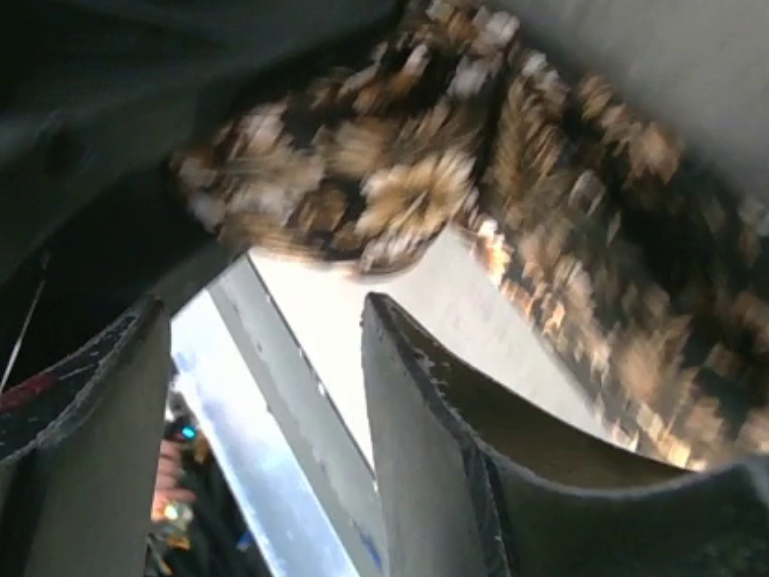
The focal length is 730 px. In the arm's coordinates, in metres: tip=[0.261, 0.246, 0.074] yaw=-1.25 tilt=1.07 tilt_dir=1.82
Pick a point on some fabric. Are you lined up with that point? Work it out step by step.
Fabric: at (717, 343)
Where the gripper would land, going straight down: (384, 256)
Offset right in the image ≈ 0.057 m
Offset up in the image ≈ 0.028 m, ignoring height (the point only appears below the landing spot because of the viewpoint)
Image right, in the arm's axes = (cos(yaw), sin(yaw)) = (cos(-1.25), sin(-1.25)) = (0.315, -0.949)
Image up, in the arm's axes = (-sin(yaw), cos(yaw)) = (0.949, 0.315)
Move = offset right · image right + offset up · image up = 0.057 · (0.315, -0.949) + 0.028 · (0.949, 0.315) = (0.045, -0.045) m
Target = tip + move = (0.261, 0.246) + (0.045, -0.045) = (0.306, 0.201) m
Length of the move = √(0.045² + (-0.045)²) = 0.064 m
Lined up (within 0.02 m)? 0.064 ≥ 0.02, so no
